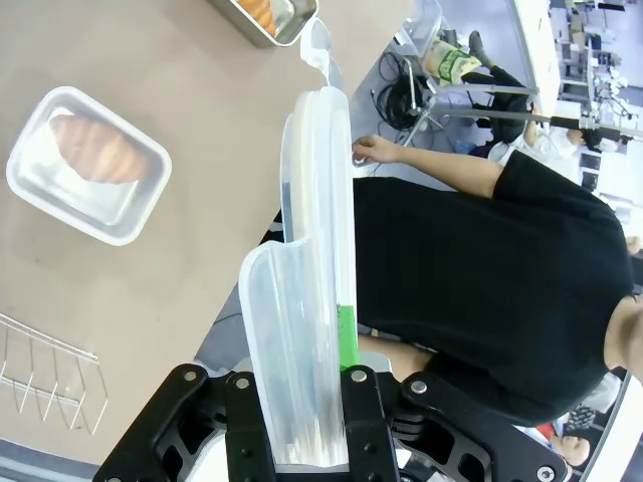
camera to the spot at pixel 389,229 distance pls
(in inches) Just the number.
26.6
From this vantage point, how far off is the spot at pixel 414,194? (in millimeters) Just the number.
680
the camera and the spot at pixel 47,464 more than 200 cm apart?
Nope.
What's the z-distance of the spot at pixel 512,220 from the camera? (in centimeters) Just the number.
55.5
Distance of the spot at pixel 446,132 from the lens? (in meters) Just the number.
2.478
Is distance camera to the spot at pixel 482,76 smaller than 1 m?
Nope.
